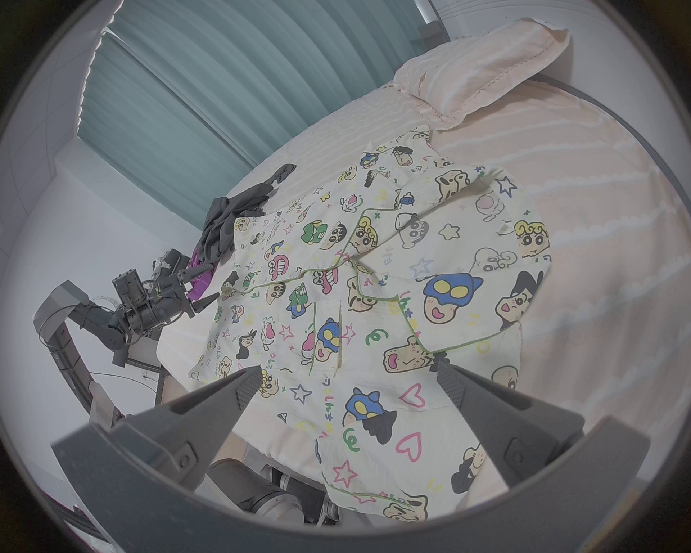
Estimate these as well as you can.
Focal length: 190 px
1. the depth at pixel (274,404)?
about 21 cm
2. Which is at less depth: pixel (209,261) or pixel (497,344)?
pixel (497,344)
3. Guess how far pixel (232,215) is from the lens.
about 52 cm
4. For pixel (505,294) and pixel (387,116), which is farther from the camera?
pixel (387,116)
5. Depth to pixel (198,171), please.
about 146 cm
6. Distance of pixel (274,404) relative to pixel (209,261)?
about 52 cm
7. how far pixel (497,344) from pixel (232,215)
about 66 cm
